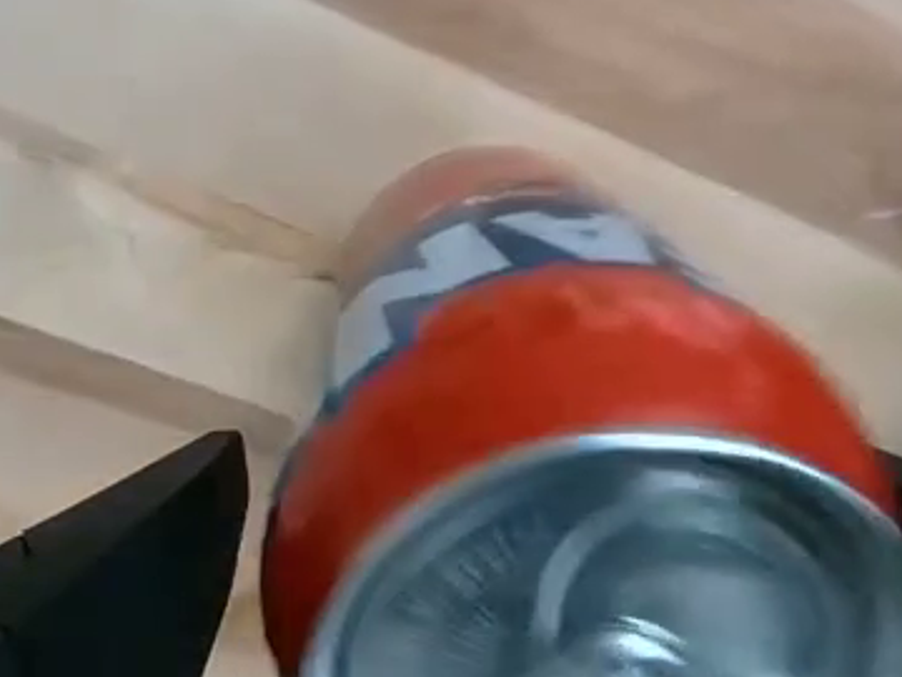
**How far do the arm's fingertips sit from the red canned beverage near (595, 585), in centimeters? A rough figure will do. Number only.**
4

